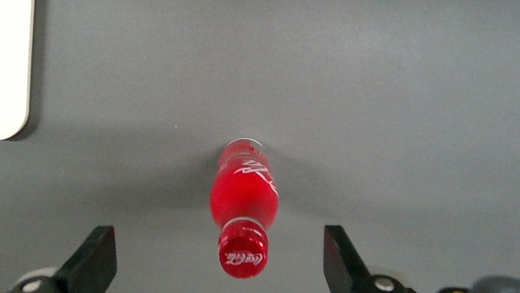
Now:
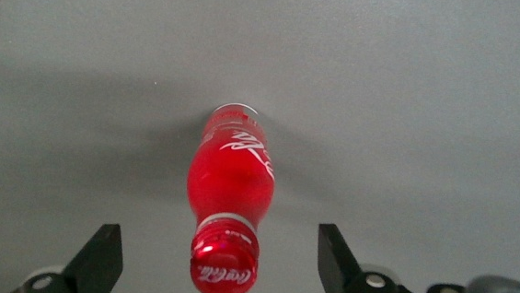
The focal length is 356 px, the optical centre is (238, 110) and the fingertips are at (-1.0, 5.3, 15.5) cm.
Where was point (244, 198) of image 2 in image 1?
[255, 207]
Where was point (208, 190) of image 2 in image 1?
[227, 202]
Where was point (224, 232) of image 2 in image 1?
[241, 228]
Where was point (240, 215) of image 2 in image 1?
[253, 218]
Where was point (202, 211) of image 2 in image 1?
[224, 217]
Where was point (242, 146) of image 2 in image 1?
[250, 170]
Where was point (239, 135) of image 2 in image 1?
[248, 162]
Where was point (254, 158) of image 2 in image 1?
[260, 178]
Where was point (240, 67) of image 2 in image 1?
[245, 108]
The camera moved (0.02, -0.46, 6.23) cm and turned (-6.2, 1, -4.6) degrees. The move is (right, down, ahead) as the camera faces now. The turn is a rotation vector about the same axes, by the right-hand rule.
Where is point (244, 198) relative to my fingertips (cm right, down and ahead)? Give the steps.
Match in image 1: (255, 207)
Lens distortion: small
Corrected for the turn = (255, 207) rotated by (6.2, -1, 4.6) degrees = (242, 167)
Shift in y = 167 - 198 = -31 px
Pixels from centre = 167 - 110 = 57 px
Depth = (focal length × move down - pixels from centre × move ahead) / shift = (356 × (-0.46) - 57 × 6.23) / (-31) = (-163.76 - 355.11) / (-31) = -518.87 / (-31) = 16.7 cm
Right of the camera = (x - centre x) × depth / focal length = (244 - 238) × 16.7 / 356 = 0.3 cm
Down from the camera = (y - centre y) × depth / focal length = (198 - 110) × 16.7 / 356 = 4.1 cm
Offset = (right, down, depth) - fingertips = (0.3, 4.1, 16.7) - (-1.0, 5.3, 15.5) = (1.3, -1.2, 1.2) cm
Would the fingertips close on that exact spot? maybe
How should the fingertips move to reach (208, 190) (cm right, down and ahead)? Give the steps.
Match in image 1: (227, 202)
Lens distortion: small
Corrected for the turn = (227, 202) rotated by (6.2, -1, 4.6) degrees = (215, 161)
Shift in y = 161 - 190 = -29 px
Pixels from centre = 161 - 110 = 51 px
Depth = (focal length × move down - pixels from centre × move ahead) / shift = (356 × (-0.46) - 51 × 6.23) / (-29) = (-163.76 - 317.73) / (-29) = -481.49 / (-29) = 16.6 cm
Right of the camera = (x - centre x) × depth / focal length = (208 - 238) × 16.6 / 356 = -1.4 cm
Down from the camera = (y - centre y) × depth / focal length = (190 - 110) × 16.6 / 356 = 3.7 cm
Offset = (right, down, depth) - fingertips = (-1.4, 3.7, 16.6) - (-1.0, 5.3, 15.5) = (-0.4, -1.6, 1.1) cm
Would the fingertips close on that exact spot? maybe
